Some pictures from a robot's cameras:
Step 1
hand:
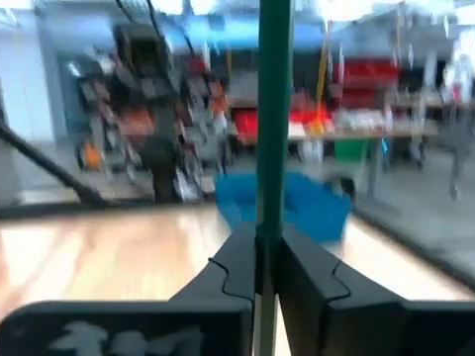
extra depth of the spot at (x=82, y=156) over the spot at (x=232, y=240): 346 cm
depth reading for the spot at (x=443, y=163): 442 cm
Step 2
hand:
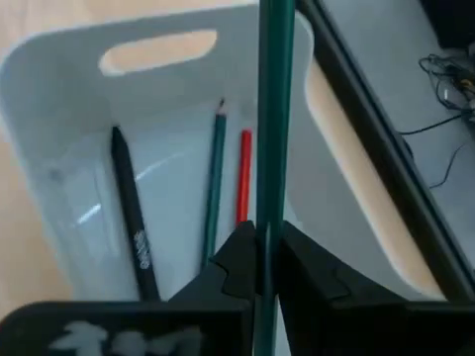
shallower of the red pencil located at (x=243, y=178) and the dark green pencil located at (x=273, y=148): the dark green pencil
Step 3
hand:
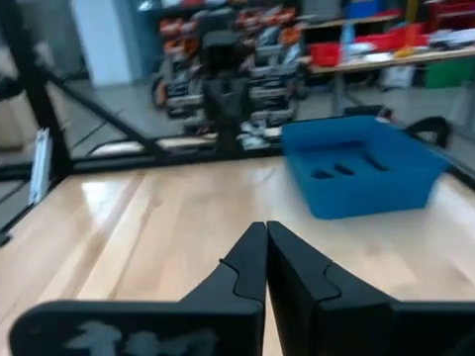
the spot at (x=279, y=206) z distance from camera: 49 cm
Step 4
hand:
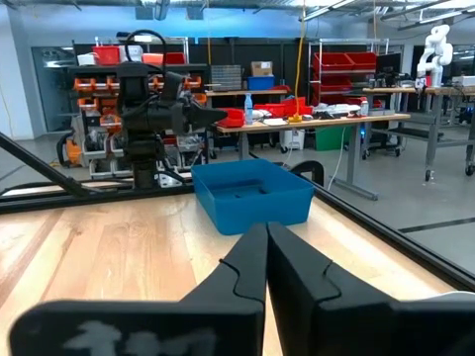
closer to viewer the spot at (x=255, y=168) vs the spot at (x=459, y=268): the spot at (x=459, y=268)
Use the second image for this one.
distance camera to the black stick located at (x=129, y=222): 17 cm
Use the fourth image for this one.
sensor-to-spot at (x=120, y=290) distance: 40 cm
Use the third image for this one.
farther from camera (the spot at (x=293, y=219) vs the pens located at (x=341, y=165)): the pens located at (x=341, y=165)
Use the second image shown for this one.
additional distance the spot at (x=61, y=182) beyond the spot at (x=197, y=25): 2 cm
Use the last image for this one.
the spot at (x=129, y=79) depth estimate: 63 cm
